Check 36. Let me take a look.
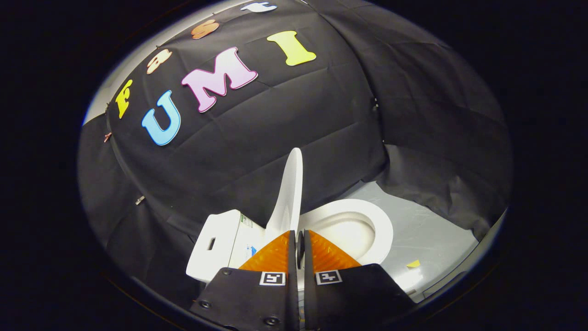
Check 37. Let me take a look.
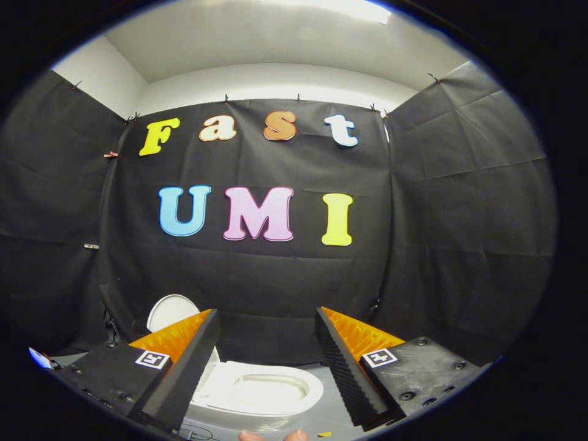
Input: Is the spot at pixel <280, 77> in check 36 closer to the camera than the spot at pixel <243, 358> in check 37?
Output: yes
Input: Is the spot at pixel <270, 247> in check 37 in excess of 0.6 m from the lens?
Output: yes
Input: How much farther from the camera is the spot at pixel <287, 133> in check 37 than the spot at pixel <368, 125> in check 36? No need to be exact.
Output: 0.20 m
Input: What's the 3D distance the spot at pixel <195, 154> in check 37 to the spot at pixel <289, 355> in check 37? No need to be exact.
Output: roughly 1.58 m
